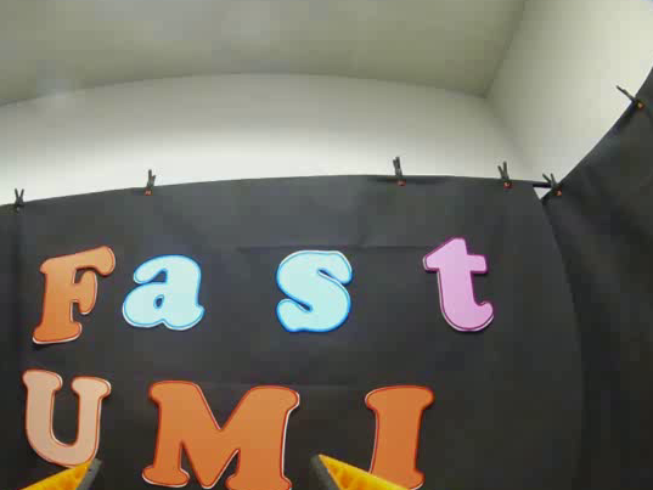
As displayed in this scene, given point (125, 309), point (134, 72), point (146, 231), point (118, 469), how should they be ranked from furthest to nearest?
point (134, 72)
point (146, 231)
point (125, 309)
point (118, 469)

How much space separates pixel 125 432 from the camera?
0.698 m

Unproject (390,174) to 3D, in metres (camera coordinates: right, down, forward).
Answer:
(0.203, -0.243, 1.185)

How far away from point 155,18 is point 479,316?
214.2 cm

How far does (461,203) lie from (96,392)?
109.9 centimetres

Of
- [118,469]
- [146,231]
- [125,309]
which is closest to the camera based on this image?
[118,469]

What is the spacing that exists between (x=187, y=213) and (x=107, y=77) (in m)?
1.716

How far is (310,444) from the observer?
2.384 ft

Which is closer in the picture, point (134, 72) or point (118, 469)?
point (118, 469)

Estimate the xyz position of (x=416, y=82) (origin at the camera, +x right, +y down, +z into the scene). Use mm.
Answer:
(663, -1216, 2382)

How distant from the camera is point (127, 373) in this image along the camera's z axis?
0.771 meters

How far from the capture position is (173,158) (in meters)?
1.827

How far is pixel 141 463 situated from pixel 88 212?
2.688ft

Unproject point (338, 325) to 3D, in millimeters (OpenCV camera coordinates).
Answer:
(31, 201, 874)

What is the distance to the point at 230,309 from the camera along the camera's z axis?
876mm

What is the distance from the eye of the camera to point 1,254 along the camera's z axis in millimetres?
914

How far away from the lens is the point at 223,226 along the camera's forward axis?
0.999 meters

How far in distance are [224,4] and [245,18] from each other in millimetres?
154

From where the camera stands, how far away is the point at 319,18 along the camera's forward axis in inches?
73.94

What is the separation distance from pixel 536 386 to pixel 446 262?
16.58 inches

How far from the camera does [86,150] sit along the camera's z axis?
181.8cm

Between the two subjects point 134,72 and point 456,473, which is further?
point 134,72

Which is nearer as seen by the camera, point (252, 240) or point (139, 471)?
point (139, 471)
